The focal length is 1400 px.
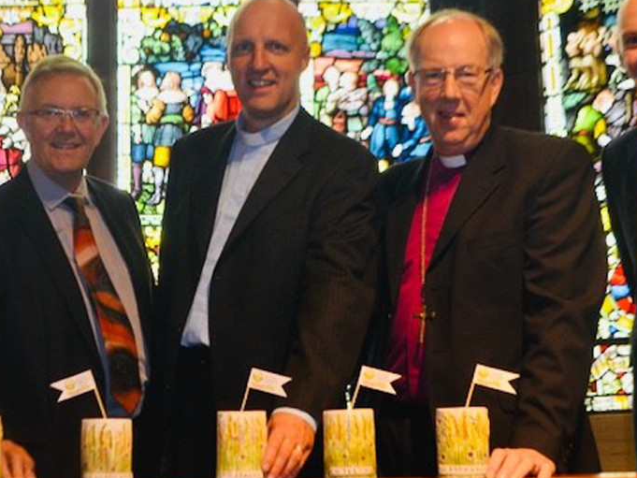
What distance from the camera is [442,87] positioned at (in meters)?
3.04

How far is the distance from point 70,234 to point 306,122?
0.62m

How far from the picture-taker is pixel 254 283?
3.10 meters

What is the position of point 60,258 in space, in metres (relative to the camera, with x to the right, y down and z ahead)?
(-0.60, 0.05, 3.21)

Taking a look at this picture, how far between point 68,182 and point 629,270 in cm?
132

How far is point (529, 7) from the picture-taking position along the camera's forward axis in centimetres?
615

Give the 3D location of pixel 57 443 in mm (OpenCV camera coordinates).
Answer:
(-582, 458, 3113)

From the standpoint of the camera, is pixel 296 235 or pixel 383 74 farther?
pixel 383 74

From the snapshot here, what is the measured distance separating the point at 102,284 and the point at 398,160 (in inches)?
118

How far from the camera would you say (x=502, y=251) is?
9.63ft

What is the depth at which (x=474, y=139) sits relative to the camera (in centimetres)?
308

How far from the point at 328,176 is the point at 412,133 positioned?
3107 millimetres

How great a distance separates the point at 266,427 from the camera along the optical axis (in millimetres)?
2692

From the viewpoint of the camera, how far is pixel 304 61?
10.8 feet

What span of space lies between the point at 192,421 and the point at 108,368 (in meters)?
0.24

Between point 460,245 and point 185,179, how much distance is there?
0.75 meters

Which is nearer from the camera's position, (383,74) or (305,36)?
(305,36)

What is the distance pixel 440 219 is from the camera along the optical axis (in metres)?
3.07

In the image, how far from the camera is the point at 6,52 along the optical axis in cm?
623

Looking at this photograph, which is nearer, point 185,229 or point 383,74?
point 185,229

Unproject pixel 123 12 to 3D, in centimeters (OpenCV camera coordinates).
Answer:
(-90, -104, 637)
